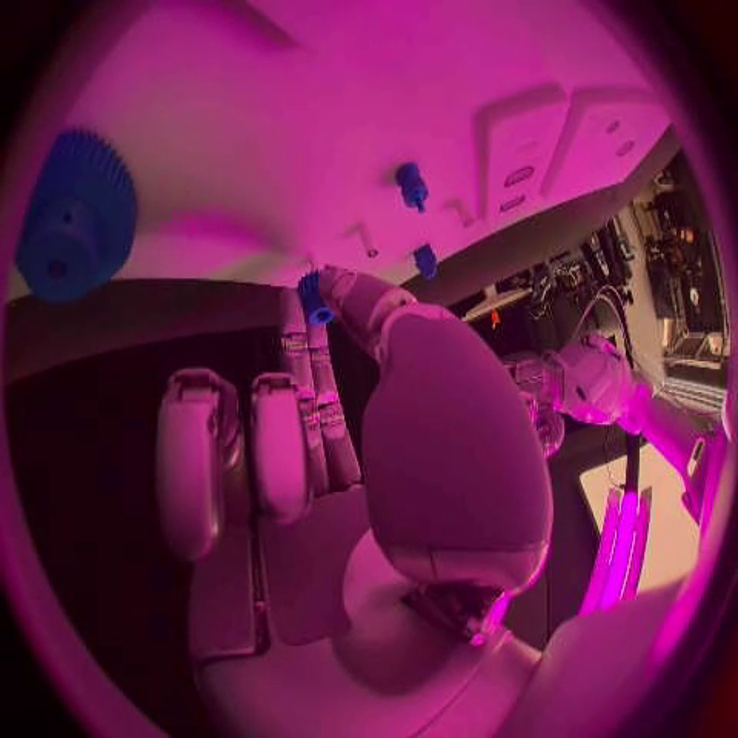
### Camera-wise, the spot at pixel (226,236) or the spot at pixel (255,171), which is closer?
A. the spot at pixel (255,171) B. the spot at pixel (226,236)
A

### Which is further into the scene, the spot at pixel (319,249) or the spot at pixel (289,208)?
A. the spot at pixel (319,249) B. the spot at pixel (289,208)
A

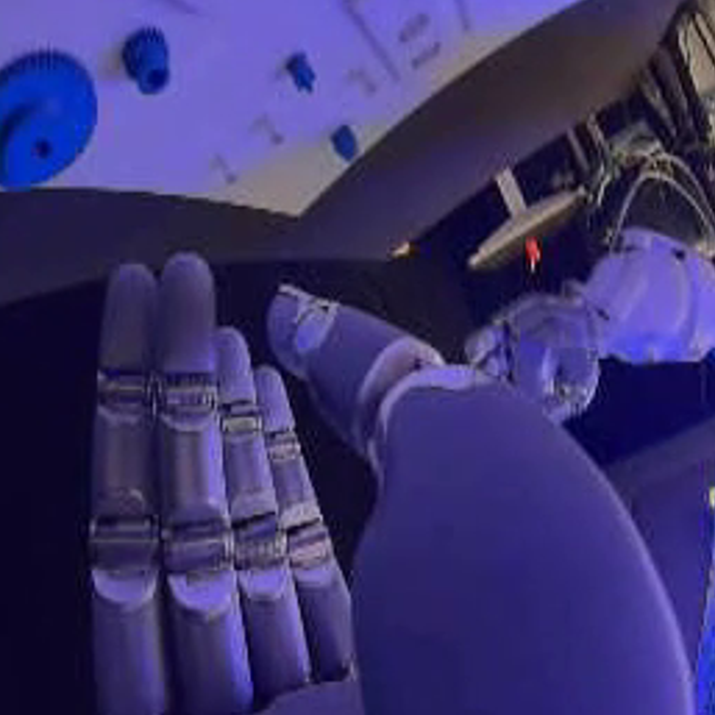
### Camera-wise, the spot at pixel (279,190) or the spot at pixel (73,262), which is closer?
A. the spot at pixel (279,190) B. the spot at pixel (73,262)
B

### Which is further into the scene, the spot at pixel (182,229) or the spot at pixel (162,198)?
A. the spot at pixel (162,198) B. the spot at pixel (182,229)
B

